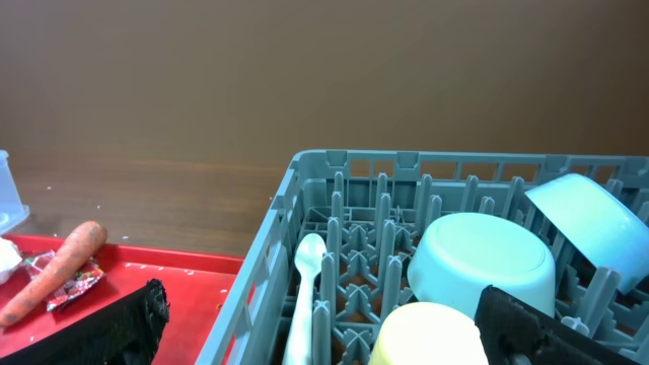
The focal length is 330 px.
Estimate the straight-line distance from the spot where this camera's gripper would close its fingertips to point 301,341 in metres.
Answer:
0.187

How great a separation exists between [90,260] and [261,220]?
21.1 cm

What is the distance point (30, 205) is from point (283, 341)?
1.717ft

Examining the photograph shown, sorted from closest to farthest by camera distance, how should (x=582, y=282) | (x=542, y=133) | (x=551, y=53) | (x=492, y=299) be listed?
(x=492, y=299) < (x=582, y=282) < (x=551, y=53) < (x=542, y=133)

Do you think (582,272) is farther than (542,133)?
No

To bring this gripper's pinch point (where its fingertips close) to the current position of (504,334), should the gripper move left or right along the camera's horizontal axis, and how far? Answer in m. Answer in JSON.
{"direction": "right", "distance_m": 0.046}

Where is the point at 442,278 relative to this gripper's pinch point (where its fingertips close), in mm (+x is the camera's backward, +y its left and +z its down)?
(-162, -95, 41)

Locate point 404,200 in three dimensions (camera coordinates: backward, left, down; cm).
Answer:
(-45.7, -11.5, 2.6)

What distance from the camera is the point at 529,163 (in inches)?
16.64

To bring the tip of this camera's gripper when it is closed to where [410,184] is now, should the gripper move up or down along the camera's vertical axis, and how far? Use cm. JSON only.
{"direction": "up", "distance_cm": 3.1}

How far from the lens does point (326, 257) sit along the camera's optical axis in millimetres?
261

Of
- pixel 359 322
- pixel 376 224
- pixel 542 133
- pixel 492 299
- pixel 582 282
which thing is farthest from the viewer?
pixel 542 133

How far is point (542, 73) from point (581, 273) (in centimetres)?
34.1

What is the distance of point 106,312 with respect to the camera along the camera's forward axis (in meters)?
0.072

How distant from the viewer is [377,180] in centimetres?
44.6

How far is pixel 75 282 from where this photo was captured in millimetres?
352

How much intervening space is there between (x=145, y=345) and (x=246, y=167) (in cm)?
59.2

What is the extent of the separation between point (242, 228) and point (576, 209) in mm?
382

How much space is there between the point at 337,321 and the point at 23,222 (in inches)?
19.88

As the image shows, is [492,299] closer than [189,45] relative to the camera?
Yes

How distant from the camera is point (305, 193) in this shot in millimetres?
451

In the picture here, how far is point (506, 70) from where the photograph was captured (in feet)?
1.725

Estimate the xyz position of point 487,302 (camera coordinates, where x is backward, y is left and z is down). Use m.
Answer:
(-0.091, -0.046, 0.034)

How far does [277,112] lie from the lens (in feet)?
2.032

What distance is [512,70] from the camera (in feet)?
1.721

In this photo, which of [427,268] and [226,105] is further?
[226,105]

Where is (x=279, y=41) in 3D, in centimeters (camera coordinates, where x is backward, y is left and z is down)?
(-56.4, 7.2, -24.1)
